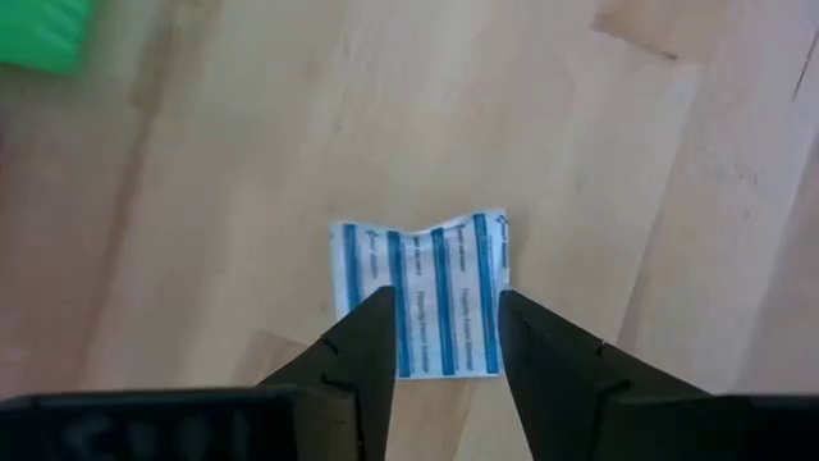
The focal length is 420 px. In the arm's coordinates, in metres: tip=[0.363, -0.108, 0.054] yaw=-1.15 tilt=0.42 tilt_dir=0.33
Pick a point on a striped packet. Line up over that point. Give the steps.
Striped packet: at (442, 263)
Going straight down, the gripper lands at: (437, 294)
Error right in the picture ≈ 0.002 m
Error up in the picture ≈ 0.011 m
Picture right, in the arm's axes = (cos(yaw), sin(yaw)) = (cos(-1.15), sin(-1.15)) = (0.408, -0.913)
Picture up, in the arm's axes = (-sin(yaw), cos(yaw)) = (0.913, 0.408)
Move = error right × picture right + error up × picture up = 0.002 × (0.408, -0.913) + 0.011 × (0.913, 0.408) = (0.011, 0.003) m
New position = tip + move = (0.363, -0.108) + (0.011, 0.003) = (0.374, -0.105) m
Length of the move = √(0.011² + 0.003²) = 0.011 m
Lined up before the move (within 0.02 m)? 0.011 < 0.02, so yes
